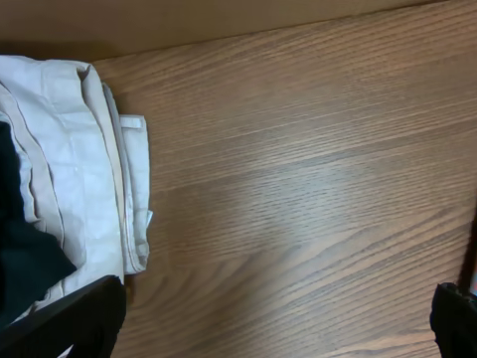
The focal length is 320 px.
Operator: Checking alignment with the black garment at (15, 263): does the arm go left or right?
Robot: left
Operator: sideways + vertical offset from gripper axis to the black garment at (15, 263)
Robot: 19.9 centimeters to the left, then 9.0 centimeters down
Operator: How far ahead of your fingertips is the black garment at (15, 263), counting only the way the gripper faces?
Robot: approx. 11.7 centimeters
